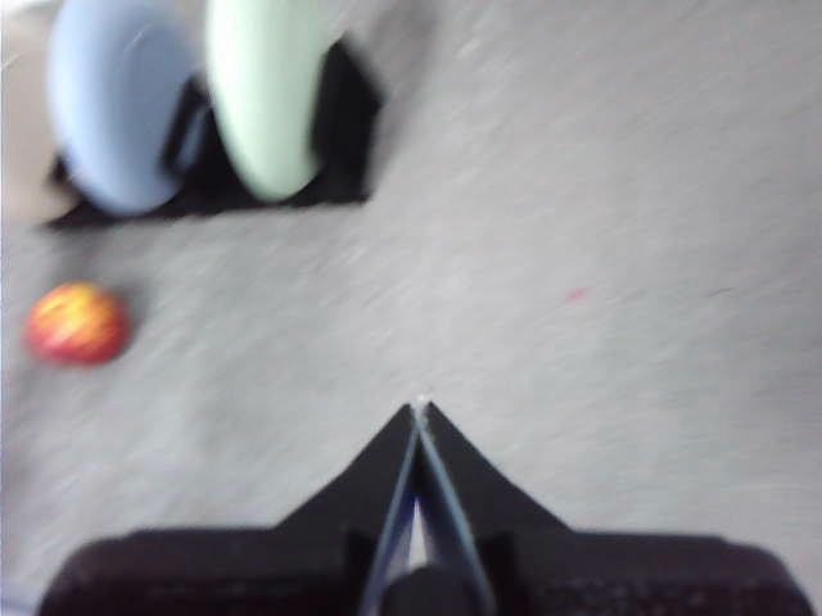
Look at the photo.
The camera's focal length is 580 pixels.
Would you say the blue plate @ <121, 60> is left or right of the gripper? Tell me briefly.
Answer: Left, that's it.
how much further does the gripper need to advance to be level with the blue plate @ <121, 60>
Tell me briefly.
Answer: Something like 37.1 centimeters.
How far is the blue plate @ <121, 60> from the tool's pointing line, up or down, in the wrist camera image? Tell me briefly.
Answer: Looks like 8.7 centimeters up.
